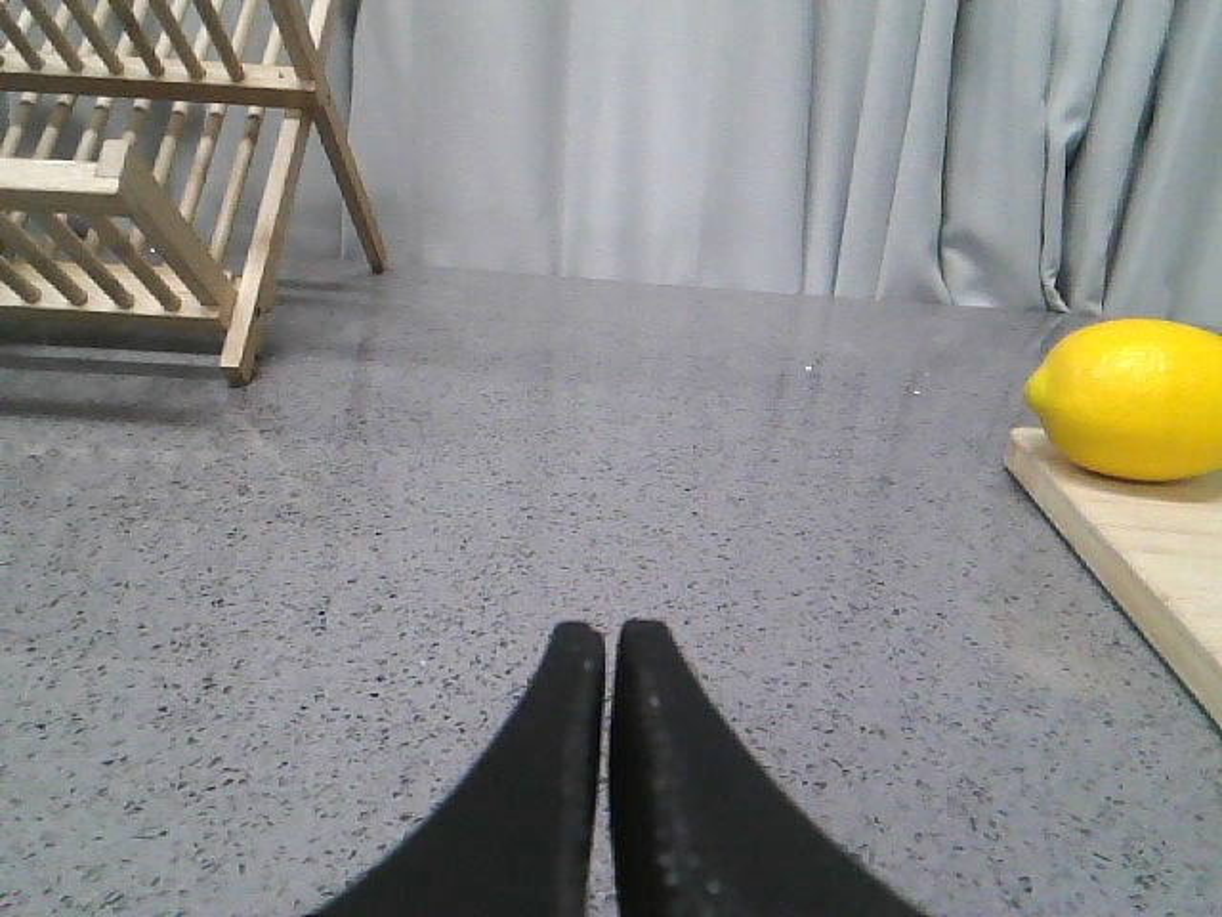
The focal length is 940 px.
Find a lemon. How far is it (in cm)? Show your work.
Pixel: (1127, 396)
Edges: (1123, 319), (1123, 476)
Apparent size = 476 - 319 = 157 px
Real size: about 6.1 cm
Depth = focal length * real size / apparent size = 940 * 6.1 / 157 = 36.5 cm
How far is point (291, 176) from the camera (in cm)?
54.0
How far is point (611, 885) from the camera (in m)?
0.197
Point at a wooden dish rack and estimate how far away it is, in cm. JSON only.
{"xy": [138, 94], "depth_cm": 53.9}
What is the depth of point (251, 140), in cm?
57.4
